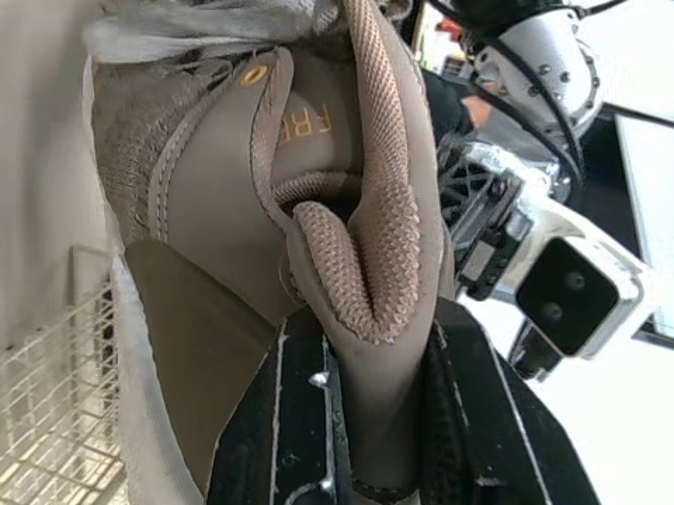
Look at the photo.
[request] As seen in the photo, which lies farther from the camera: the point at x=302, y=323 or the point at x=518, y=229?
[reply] It's the point at x=518, y=229.
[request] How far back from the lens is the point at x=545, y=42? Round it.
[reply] Maybe 30 cm.
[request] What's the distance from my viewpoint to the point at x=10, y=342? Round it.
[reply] Roughly 25 cm.
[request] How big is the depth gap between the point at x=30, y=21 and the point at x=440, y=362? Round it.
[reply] by 14 cm
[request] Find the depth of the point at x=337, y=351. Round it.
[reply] Looks like 7 cm.
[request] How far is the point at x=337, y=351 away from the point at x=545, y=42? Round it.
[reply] I'd say 28 cm.
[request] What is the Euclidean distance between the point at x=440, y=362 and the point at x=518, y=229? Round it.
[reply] It comes to 18 cm.
